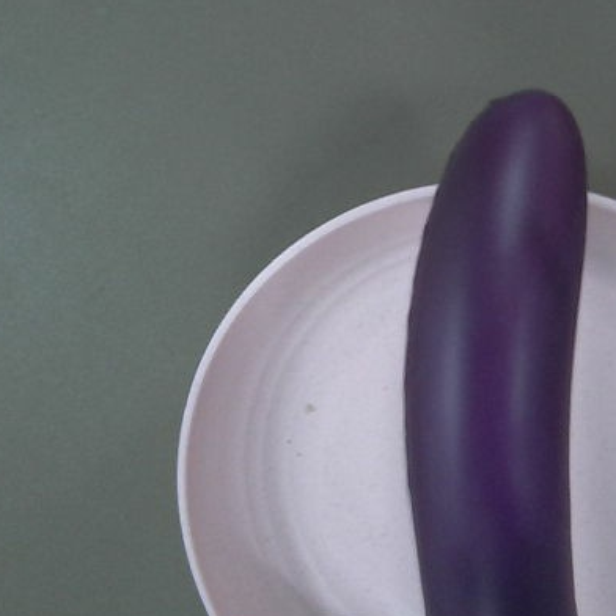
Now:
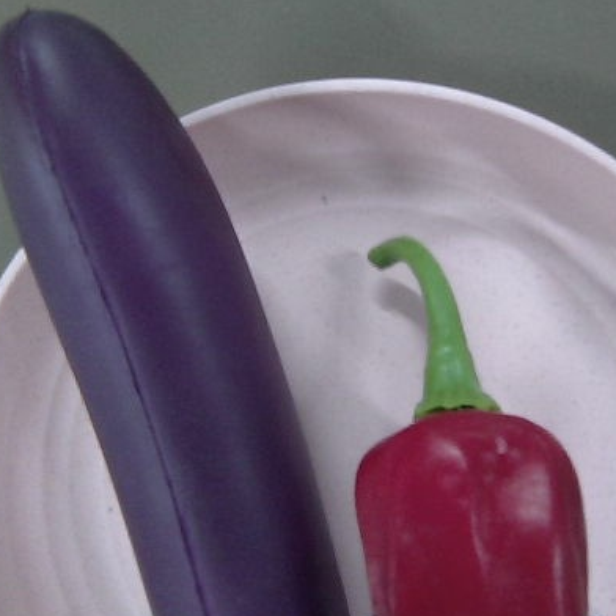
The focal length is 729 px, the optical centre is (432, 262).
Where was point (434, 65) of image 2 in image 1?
out of view
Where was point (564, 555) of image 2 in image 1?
on the gripper
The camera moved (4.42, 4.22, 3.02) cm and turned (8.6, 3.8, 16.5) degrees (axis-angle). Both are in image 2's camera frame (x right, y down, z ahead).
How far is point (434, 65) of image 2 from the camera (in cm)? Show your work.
Match in image 1: out of view, so can't triangulate
Estimated depth ≈ 19.6 cm
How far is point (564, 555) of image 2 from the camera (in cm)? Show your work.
Match in image 1: it moves with the camera, so can't triangulate
Estimated depth ≈ 10.2 cm
